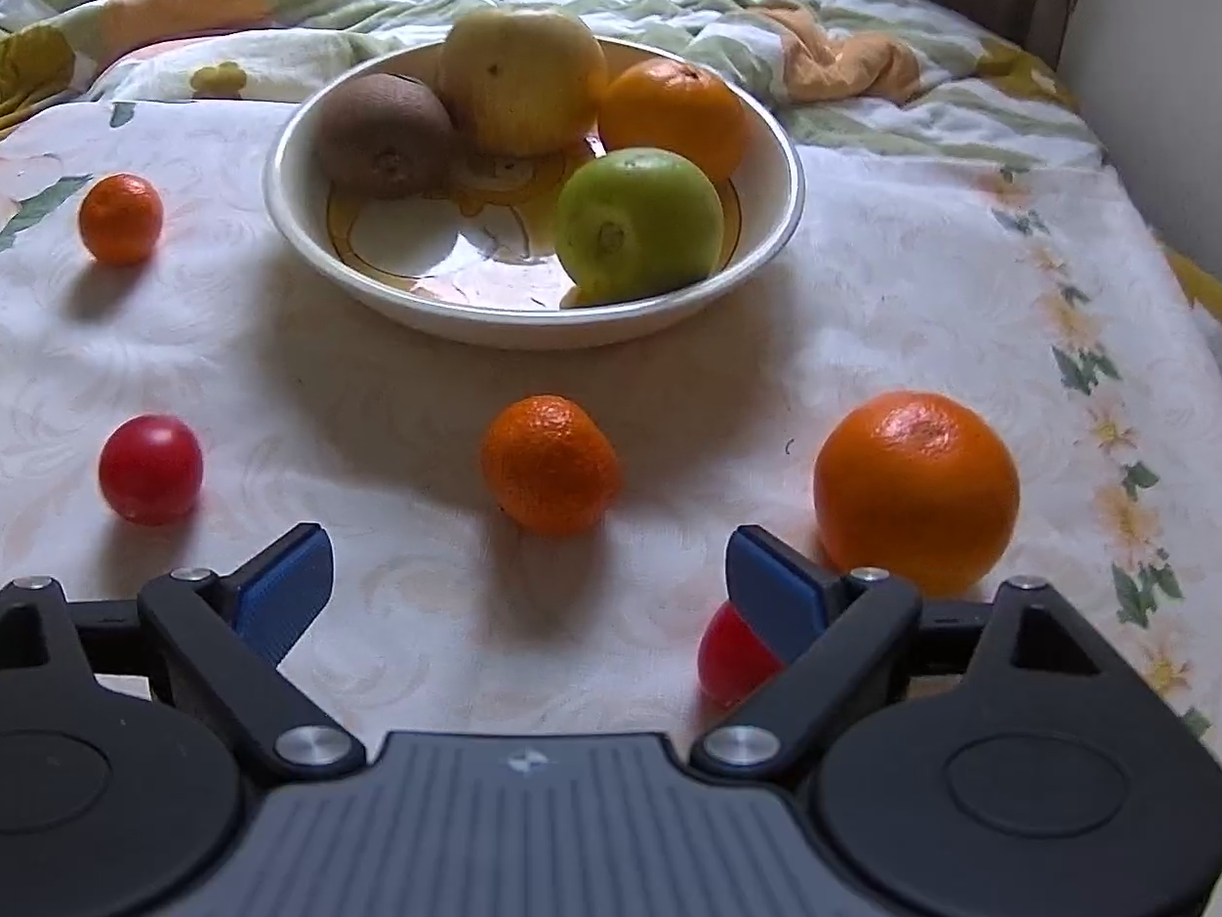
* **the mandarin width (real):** 3.7 cm
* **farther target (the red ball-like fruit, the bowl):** The bowl
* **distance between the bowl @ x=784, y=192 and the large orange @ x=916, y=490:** 12.6 cm
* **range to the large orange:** 15.5 cm
